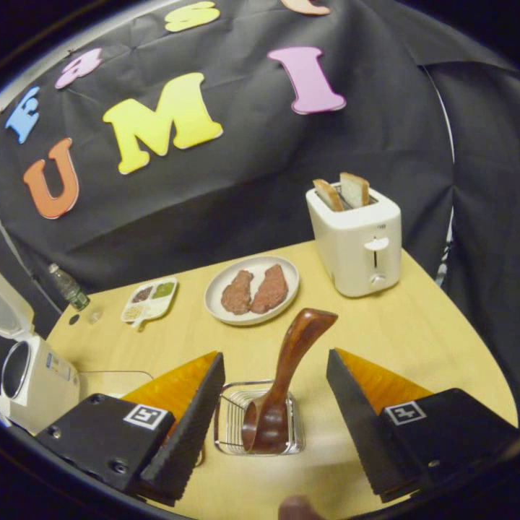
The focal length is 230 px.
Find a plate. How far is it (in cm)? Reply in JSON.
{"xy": [255, 264], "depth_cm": 55.2}
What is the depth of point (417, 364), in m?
0.238
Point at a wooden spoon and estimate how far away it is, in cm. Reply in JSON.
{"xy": [264, 430], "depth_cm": 15.3}
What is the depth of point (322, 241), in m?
0.419
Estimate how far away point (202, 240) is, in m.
0.735
